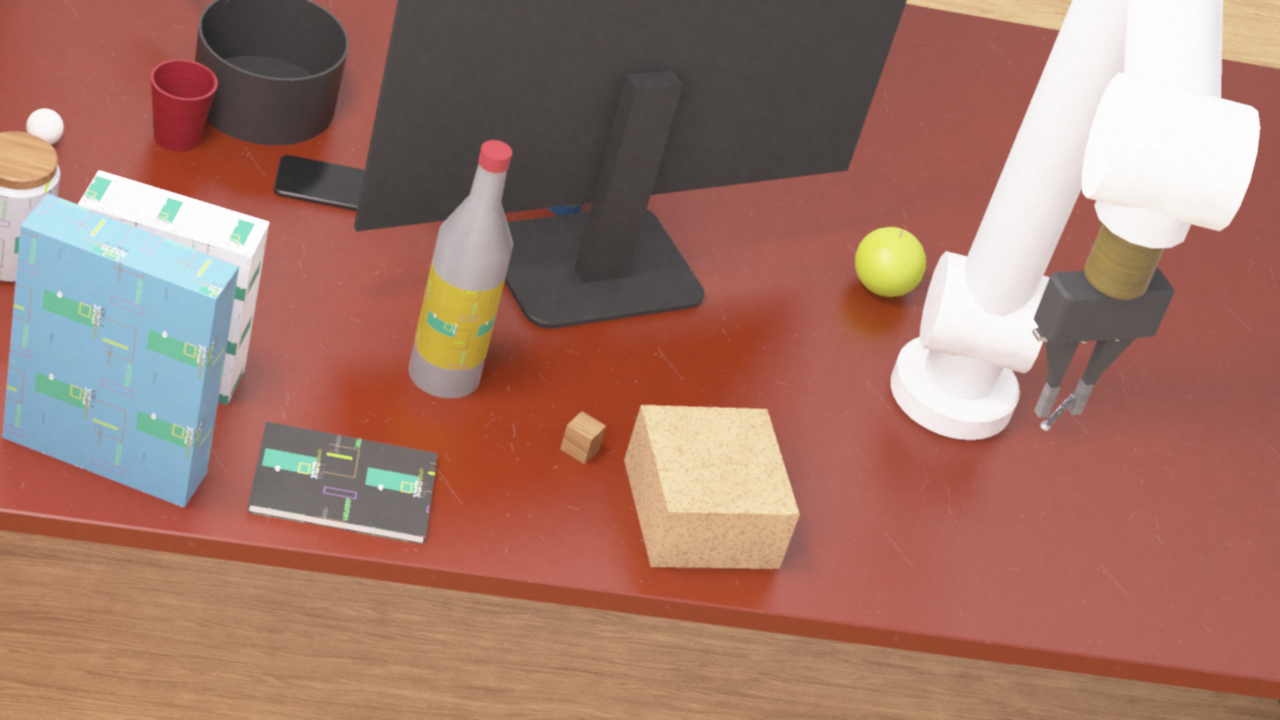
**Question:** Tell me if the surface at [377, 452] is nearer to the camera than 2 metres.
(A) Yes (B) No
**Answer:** (B)

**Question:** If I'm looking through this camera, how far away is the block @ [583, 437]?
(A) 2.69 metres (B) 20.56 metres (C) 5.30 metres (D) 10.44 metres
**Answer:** (A)

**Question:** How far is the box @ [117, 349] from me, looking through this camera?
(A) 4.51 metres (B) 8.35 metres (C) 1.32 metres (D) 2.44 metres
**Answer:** (D)

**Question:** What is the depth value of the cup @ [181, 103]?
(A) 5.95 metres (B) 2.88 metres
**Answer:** (B)

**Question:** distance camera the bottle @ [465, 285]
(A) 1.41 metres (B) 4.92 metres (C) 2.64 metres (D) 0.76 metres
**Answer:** (C)

